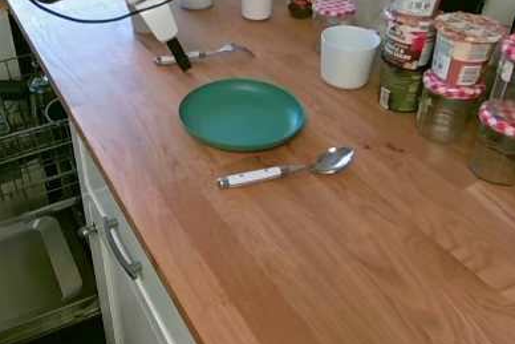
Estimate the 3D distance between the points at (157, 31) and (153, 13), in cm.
2.9
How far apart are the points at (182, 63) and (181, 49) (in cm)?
3.0
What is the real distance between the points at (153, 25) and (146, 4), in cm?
3.5
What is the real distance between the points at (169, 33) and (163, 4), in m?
0.05
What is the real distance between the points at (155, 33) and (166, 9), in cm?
4.3
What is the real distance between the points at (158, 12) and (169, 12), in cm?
1.7
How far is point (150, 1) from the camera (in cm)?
81.6
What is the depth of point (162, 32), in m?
0.84
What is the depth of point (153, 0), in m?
0.82
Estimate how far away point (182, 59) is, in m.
0.93
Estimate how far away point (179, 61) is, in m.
0.93
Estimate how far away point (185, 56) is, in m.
0.93
